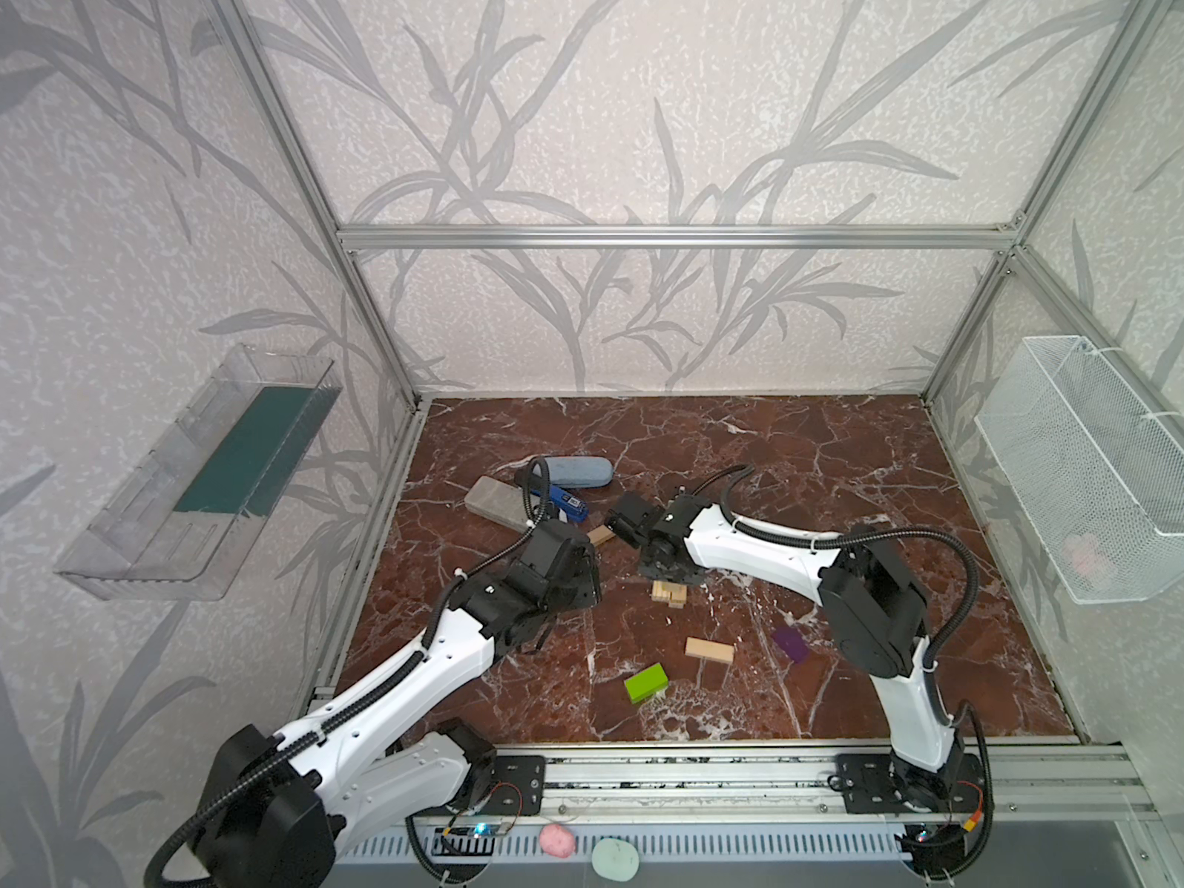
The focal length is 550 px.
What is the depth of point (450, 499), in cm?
106.5
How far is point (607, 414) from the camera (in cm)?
121.0
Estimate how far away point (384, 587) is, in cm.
94.9
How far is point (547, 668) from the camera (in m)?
0.859
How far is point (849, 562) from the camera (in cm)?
55.9
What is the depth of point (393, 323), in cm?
112.4
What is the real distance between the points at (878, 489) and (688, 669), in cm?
52.5
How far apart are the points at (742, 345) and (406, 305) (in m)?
0.699
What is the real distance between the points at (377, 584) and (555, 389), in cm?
55.8
